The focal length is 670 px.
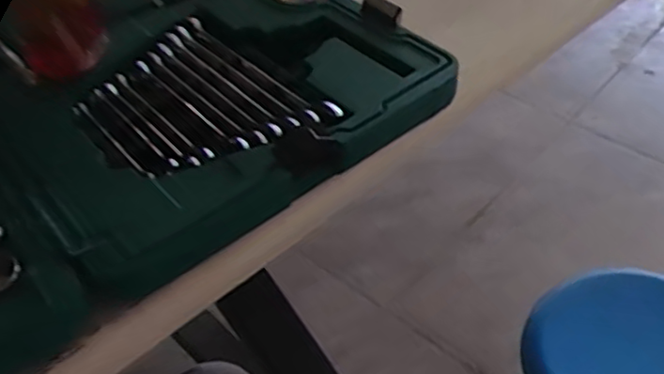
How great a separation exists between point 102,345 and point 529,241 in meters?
1.25

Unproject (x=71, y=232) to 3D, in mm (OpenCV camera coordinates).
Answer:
(-194, 34, 504)

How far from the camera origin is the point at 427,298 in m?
1.44

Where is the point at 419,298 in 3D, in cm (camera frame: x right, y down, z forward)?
(18.6, 23.7, 143.9)

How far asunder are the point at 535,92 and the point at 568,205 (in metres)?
0.30

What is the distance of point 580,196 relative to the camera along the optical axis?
5.228 ft

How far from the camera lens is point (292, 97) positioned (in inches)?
24.20

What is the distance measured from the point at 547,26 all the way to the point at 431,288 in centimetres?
78.3

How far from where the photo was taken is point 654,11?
215.3cm

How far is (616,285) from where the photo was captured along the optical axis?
901 mm

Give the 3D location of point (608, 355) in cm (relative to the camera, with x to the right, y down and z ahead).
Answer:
(35.0, 21.3, 85.5)

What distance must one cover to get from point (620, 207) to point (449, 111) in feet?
3.61

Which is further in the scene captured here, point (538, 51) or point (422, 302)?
point (422, 302)

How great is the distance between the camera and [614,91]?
1861 millimetres

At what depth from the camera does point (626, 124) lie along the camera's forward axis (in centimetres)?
173.2

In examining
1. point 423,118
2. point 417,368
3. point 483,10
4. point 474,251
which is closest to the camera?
point 423,118

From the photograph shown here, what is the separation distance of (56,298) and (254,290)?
1.096 ft

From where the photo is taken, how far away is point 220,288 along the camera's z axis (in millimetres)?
535

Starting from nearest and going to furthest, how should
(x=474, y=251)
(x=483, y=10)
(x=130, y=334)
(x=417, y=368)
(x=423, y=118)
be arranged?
(x=130, y=334) < (x=423, y=118) < (x=483, y=10) < (x=417, y=368) < (x=474, y=251)

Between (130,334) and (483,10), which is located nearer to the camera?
(130,334)

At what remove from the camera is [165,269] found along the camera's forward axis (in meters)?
0.51

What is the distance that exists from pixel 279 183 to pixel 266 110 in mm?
106
